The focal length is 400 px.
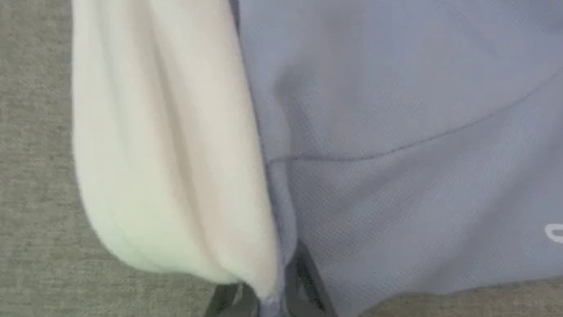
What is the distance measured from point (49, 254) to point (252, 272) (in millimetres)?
58

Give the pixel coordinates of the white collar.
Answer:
[157, 113]

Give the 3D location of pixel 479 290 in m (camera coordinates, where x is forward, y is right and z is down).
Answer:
(0.120, 0.061, 0.041)

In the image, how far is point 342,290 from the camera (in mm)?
108

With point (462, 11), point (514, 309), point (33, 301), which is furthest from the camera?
point (462, 11)

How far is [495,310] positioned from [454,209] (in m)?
0.04

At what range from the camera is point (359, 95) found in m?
0.12

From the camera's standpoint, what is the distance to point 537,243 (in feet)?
0.40

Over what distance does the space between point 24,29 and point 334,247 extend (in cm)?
11.4

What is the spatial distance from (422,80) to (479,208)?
44mm

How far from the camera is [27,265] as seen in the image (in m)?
0.10

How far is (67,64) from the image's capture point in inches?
4.80

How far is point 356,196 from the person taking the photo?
11.5cm

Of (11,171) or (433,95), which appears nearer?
(11,171)

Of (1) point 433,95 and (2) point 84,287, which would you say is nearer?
(2) point 84,287

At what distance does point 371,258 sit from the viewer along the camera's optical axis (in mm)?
112

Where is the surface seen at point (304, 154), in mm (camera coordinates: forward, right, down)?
(116, 6, -1)

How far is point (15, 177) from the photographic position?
0.357 ft
